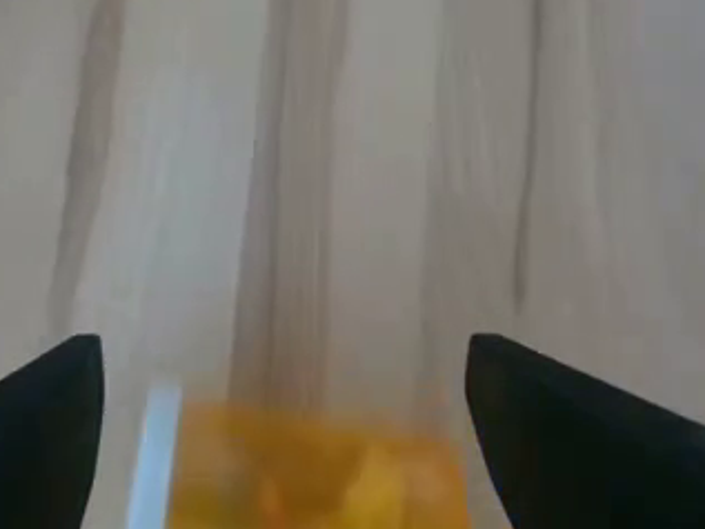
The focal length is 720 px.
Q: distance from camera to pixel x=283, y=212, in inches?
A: 7.3 in.
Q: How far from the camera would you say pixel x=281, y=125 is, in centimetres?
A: 18.8 cm.
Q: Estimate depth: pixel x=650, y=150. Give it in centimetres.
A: 20.4 cm.
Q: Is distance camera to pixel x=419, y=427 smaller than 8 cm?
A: No.
